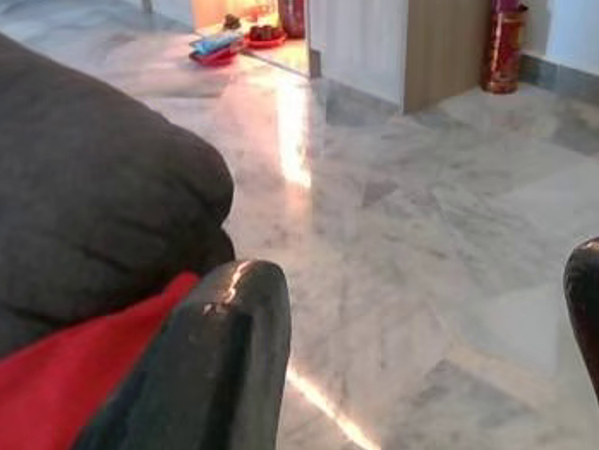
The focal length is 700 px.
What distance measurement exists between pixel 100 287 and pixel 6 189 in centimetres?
9.7

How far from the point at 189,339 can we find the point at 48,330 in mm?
418

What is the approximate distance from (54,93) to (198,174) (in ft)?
0.568

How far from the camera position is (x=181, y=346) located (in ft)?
0.226

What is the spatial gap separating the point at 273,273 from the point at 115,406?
1.26 inches

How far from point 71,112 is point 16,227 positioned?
5.22 inches

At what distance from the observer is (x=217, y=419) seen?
6.1 centimetres

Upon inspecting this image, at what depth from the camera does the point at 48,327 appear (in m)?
0.455

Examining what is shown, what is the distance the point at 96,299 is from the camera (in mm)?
466

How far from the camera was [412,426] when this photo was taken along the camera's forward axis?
996 mm

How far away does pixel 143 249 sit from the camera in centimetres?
48.3

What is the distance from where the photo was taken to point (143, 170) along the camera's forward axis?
1.638ft

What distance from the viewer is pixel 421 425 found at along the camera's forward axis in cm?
99.9

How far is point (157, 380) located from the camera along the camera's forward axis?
6.5cm

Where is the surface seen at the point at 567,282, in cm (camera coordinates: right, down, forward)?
(4.0, 0.9, 10.0)

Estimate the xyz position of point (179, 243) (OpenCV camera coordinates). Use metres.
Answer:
(-0.086, 0.013, 0.503)

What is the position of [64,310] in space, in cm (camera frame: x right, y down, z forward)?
(-15.4, 5.6, 45.8)
